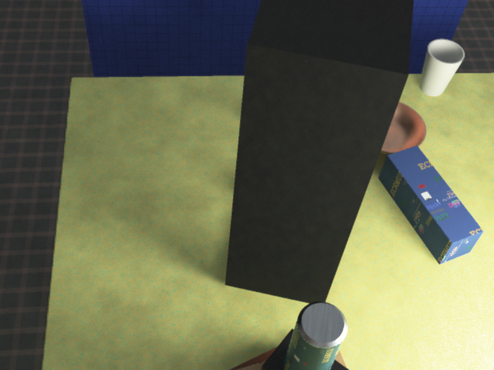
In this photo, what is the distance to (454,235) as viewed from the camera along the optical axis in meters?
1.08

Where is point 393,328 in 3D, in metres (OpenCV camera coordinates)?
(0.236, 0.232, 1.045)

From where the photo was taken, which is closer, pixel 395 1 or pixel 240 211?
pixel 395 1

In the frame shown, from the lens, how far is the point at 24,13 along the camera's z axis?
7.879ft

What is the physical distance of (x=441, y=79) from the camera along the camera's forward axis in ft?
4.35

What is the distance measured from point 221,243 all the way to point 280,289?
0.461 feet

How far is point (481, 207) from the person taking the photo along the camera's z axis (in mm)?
1206

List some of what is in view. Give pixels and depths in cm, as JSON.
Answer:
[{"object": "can", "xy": [316, 338], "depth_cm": 66.5}, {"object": "box", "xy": [429, 204], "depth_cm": 111.3}]

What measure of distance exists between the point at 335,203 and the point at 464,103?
663 millimetres

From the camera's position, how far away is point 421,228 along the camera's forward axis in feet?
3.75

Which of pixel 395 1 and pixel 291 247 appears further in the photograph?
pixel 291 247

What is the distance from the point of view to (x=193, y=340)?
1.01 m

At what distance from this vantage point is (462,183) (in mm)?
1238

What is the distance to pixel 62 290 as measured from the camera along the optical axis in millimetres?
1044

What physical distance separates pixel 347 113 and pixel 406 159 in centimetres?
49.6

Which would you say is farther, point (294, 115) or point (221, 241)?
point (221, 241)

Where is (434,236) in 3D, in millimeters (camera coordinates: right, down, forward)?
(321, 88, 1111)

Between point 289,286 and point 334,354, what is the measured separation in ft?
1.12
